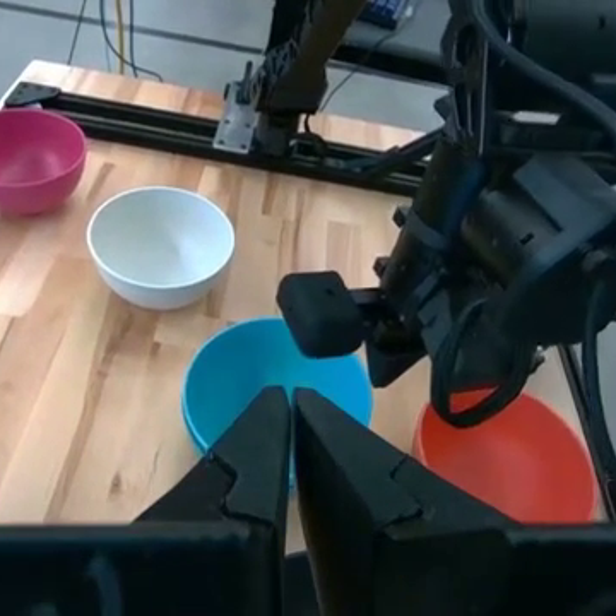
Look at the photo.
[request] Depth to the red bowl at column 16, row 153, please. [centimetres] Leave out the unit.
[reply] 68.4
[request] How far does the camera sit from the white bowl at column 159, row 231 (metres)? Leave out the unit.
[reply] 0.624
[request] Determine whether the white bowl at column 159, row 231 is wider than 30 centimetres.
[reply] Nope
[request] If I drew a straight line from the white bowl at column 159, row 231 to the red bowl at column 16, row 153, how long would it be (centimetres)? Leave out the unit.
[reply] 22.4
